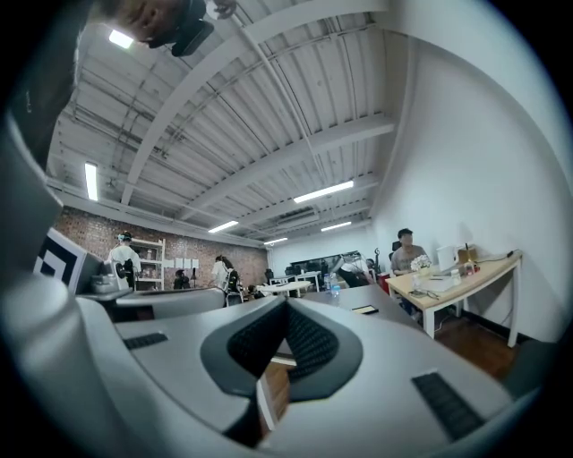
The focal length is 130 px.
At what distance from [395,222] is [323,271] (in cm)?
310.8

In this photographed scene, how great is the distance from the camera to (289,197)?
3925mm

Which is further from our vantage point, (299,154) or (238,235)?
(238,235)

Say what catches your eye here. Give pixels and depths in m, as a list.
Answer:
- bottle (336, 287): 1.316 m

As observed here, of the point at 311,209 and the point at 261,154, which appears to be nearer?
the point at 261,154

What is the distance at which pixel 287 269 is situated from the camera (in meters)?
5.831

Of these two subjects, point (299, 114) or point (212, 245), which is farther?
point (212, 245)

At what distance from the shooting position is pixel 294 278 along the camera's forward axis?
5321 millimetres

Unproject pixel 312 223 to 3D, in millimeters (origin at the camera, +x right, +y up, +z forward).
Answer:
(1021, 122, 5447)

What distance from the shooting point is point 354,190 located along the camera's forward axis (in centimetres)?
344.0

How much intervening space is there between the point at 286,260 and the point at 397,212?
444.7 centimetres

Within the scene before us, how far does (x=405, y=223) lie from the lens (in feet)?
7.961

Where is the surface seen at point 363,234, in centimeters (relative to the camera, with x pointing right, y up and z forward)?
(310.2, -35.6, 506.2)

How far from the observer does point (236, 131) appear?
1.751 metres

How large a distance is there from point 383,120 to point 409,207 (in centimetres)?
168.3

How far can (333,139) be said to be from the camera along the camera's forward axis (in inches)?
71.04

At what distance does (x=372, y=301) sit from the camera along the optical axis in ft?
2.644

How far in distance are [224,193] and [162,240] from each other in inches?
105.93
